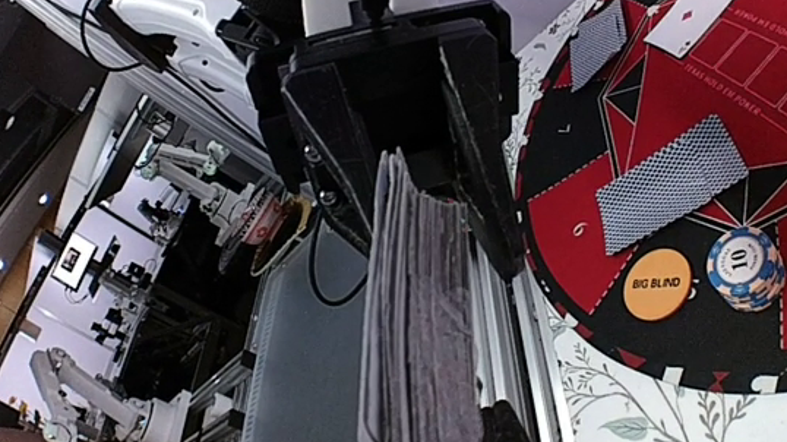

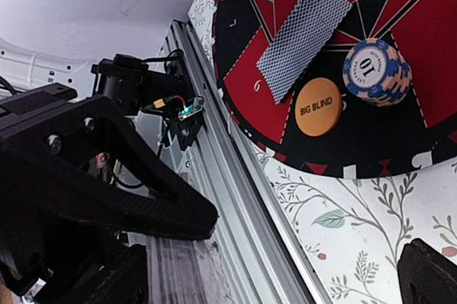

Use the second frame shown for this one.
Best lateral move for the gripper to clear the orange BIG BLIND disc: left.
